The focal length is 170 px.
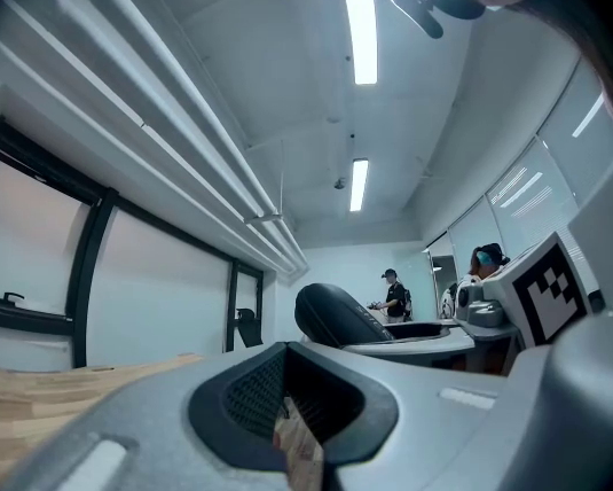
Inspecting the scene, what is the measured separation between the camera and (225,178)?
1162 mm

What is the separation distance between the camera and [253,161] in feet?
7.540

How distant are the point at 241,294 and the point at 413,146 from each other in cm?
365.5

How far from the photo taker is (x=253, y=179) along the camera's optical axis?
4.040 ft

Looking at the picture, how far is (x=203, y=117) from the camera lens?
695mm

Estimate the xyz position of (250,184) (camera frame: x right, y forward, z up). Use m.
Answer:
(-0.417, 1.239, 0.472)

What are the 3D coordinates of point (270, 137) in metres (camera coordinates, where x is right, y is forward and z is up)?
(-0.455, 2.153, 1.498)

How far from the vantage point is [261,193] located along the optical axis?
4.513 ft

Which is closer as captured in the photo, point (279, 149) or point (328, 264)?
point (279, 149)

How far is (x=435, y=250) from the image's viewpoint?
3772mm

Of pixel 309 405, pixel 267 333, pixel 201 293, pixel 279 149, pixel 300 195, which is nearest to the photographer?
pixel 309 405

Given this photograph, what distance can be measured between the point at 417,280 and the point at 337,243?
2.014 meters

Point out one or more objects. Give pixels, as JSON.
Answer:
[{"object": "glasses case", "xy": [338, 316]}]

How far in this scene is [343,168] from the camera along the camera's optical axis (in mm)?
2838

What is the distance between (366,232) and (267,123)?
3.155 meters

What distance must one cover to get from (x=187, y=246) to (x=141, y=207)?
627 millimetres

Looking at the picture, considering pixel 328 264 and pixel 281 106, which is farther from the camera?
pixel 328 264

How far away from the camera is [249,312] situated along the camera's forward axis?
1.975 metres
